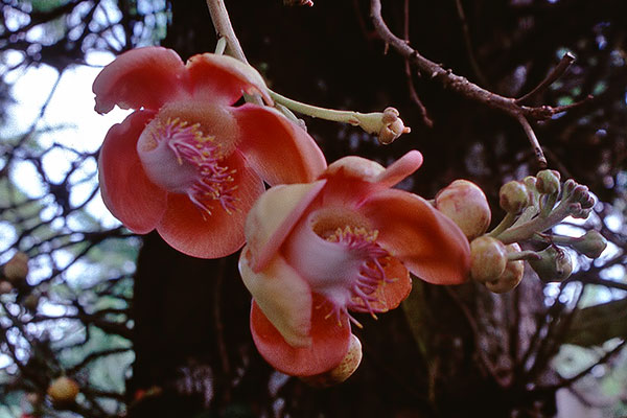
Distance of the pink petal seen at column 129, row 177 from the lens?
a. 88.5 centimetres
b. 22.0 centimetres
c. 55.6 centimetres
d. 35.0 centimetres
d
How far into the scene is the pink stamen seen at column 202, row 162, counting from the camera?
a. 3.9 centimetres
b. 8.0 centimetres
c. 16.1 centimetres
d. 32.5 centimetres
d
What distance separates the white-pink stamen disc seen at column 341, row 266 from the cluster of flower buds seen at column 520, row 228?
a. 10.7 centimetres
b. 6.7 centimetres
c. 17.2 centimetres
b
How far away does the pink flower seen at column 193, row 147 sit from the point where this was shot?
a. 15.3 centimetres
b. 32.7 centimetres
b
does the green flower bud seen at column 465, row 207 exceed 50 centimetres in distance from the camera
a. No
b. Yes
a
